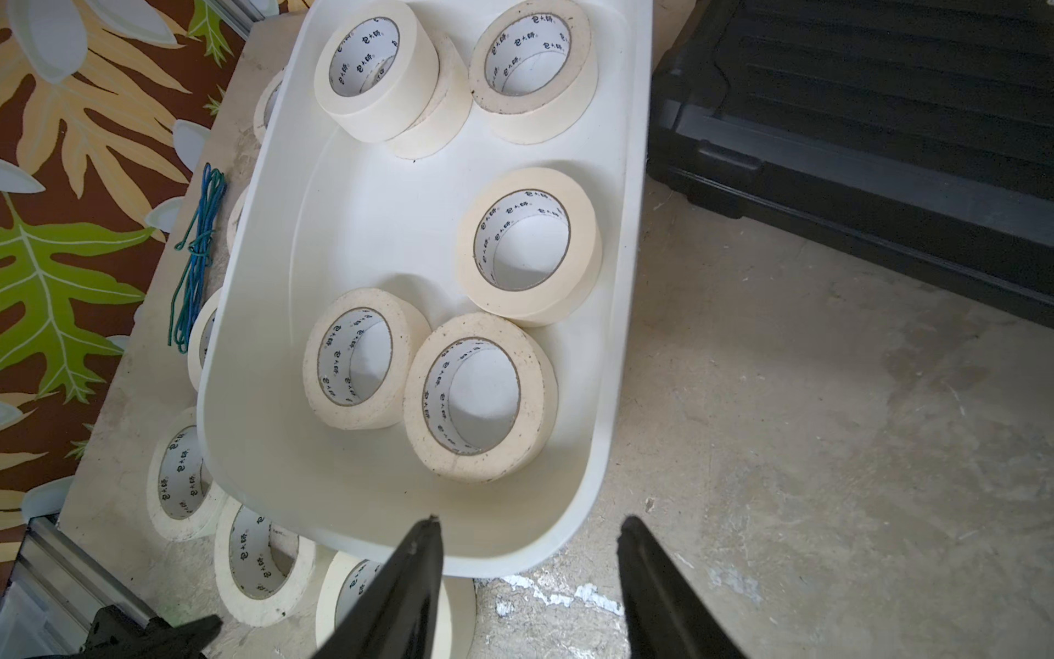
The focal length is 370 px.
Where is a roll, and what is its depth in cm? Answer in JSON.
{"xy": [532, 65], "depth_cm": 36.6}
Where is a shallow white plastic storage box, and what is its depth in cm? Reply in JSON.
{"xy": [349, 221], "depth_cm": 39.7}
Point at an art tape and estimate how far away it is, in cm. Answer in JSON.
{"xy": [481, 383], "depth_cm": 31.2}
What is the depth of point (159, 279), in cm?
50.4
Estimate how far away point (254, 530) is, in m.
0.343
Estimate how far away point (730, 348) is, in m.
0.259
